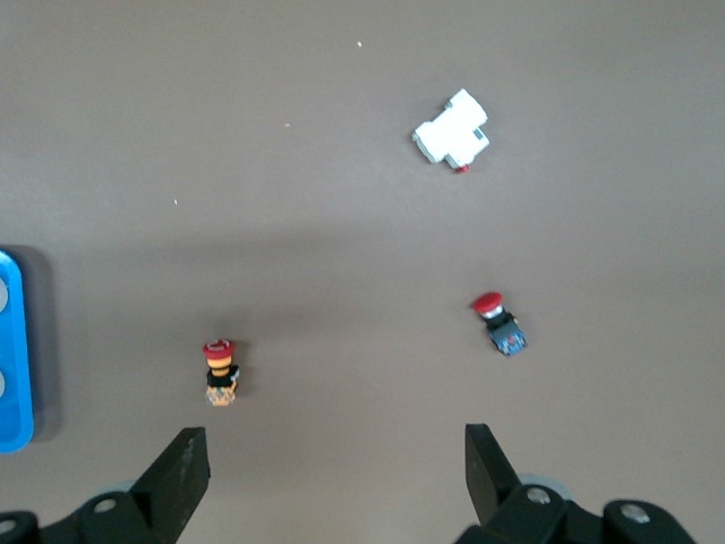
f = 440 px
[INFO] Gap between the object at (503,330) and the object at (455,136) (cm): 16
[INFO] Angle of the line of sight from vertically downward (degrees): 9
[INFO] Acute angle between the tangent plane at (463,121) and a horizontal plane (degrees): 1
